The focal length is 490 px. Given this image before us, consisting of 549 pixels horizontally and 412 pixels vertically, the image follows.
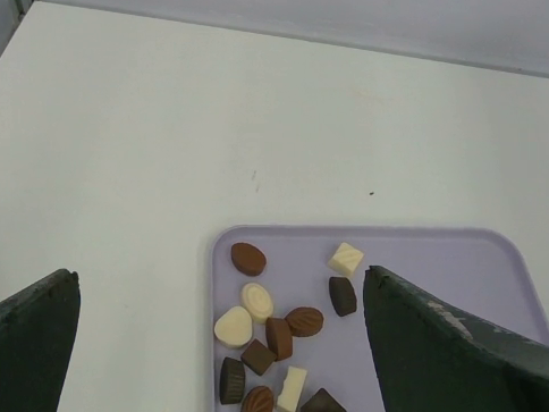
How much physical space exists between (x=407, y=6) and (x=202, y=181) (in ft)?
1.197

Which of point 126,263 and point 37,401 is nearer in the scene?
point 37,401

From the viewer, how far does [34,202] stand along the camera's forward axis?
18.24 inches

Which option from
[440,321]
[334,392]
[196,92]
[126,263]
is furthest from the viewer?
[196,92]

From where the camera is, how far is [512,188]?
0.569 metres

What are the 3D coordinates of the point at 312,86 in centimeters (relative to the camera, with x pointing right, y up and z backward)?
(4.5, 14.8, -61.8)

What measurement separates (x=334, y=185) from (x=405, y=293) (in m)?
0.417

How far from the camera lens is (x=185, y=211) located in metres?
0.485

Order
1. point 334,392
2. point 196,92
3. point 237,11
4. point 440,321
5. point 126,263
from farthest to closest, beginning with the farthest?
point 237,11 → point 196,92 → point 126,263 → point 334,392 → point 440,321

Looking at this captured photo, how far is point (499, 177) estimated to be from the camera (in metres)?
0.577

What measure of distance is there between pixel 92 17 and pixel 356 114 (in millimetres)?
371

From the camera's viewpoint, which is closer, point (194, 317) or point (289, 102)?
point (194, 317)

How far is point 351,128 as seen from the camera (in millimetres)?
586

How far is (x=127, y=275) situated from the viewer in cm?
43.6

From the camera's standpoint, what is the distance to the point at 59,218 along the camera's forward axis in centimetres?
45.8

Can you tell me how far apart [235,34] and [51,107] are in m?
0.260

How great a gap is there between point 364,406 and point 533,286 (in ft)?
0.708

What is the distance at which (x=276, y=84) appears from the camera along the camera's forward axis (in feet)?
2.005

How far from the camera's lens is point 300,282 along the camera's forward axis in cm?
45.9

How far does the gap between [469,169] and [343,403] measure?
311mm

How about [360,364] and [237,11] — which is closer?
[360,364]

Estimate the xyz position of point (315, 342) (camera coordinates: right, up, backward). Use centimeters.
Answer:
(3.5, -11.8, -42.9)

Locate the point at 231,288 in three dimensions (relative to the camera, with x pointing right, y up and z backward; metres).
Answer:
(-0.040, -0.075, -0.443)
